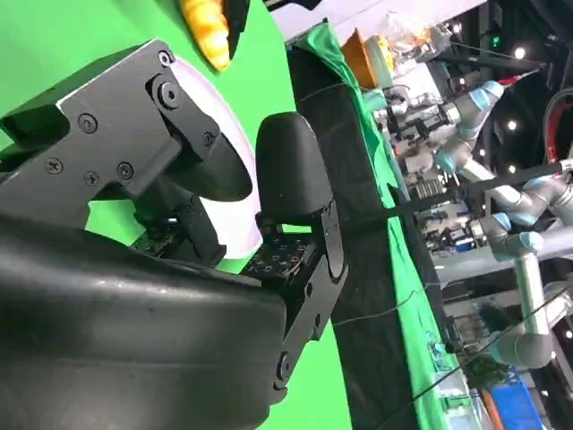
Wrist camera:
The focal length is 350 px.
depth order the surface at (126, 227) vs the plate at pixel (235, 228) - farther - the plate at pixel (235, 228)
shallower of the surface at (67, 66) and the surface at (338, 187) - the surface at (67, 66)
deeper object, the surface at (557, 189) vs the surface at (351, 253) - the surface at (557, 189)
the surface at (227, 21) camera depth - 16 inches
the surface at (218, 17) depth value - 16 inches
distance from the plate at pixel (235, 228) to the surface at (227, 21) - 10 inches
